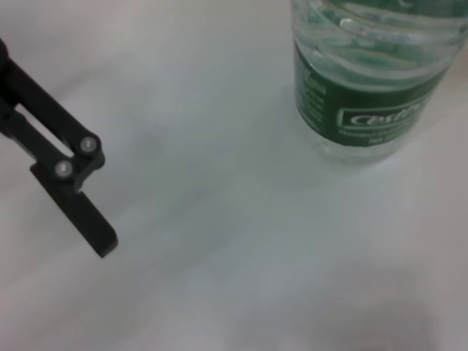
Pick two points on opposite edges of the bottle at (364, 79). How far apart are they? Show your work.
Real span: about 5.3 cm
Edge pixels: (295, 79), (440, 79)
Apparent span = 440 - 295 = 145 px
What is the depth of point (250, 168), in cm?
22.8
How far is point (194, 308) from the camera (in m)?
0.210
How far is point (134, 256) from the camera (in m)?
0.222
